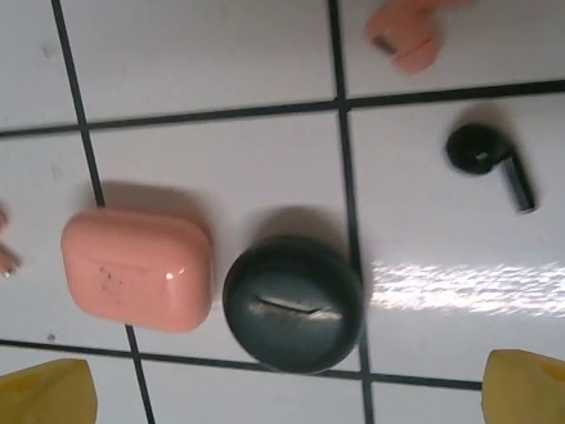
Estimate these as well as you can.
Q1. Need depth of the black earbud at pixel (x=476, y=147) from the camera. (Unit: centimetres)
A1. 14.4 cm from the camera.

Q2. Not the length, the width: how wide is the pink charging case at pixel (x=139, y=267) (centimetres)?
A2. Looks like 5.6 cm.

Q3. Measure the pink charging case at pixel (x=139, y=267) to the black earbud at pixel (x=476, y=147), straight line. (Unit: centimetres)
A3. Close to 11.7 cm.

